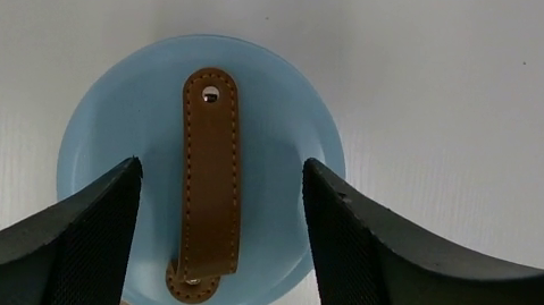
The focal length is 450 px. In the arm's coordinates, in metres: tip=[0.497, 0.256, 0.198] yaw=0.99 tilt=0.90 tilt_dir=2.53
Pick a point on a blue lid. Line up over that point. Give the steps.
Blue lid: pixel (130, 115)
Spot straight below the gripper: (218, 164)
Offset right in the picture ≈ -0.031 m
Offset up in the picture ≈ 0.017 m
Picture right, in the arm's axes = (cos(yaw), sin(yaw)) = (cos(0.99), sin(0.99)) = (0.549, 0.836)
Picture up, in the arm's axes = (-sin(yaw), cos(yaw)) = (-0.836, 0.549)
Move = offset right × picture right + offset up × picture up = -0.031 × (0.549, 0.836) + 0.017 × (-0.836, 0.549) = (-0.031, -0.017) m
Goal = tip + move = (0.497, 0.256) + (-0.031, -0.017) = (0.466, 0.239) m
Distance to move = √((-0.031)² + (-0.017)²) = 0.035 m
Lined up before the move (within 0.02 m)? 0.035 ≥ 0.02, so no
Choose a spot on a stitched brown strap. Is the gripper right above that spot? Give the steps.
Stitched brown strap: pixel (210, 213)
Spot straight below the gripper: (218, 164)
Offset right in the picture ≈ -0.002 m
Offset up in the picture ≈ -0.016 m
Picture right, in the arm's axes = (cos(yaw), sin(yaw)) = (cos(0.99), sin(0.99)) = (0.549, 0.836)
Picture up, in the arm's axes = (-sin(yaw), cos(yaw)) = (-0.836, 0.549)
Move = offset right × picture right + offset up × picture up = -0.002 × (0.549, 0.836) + (-0.016) × (-0.836, 0.549) = (0.012, -0.010) m
Goal = tip + move = (0.497, 0.256) + (0.012, -0.010) = (0.509, 0.246) m
Distance to move = √(0.012² + (-0.010)²) = 0.016 m
Lined up (within 0.02 m)? 0.016 < 0.02, so yes
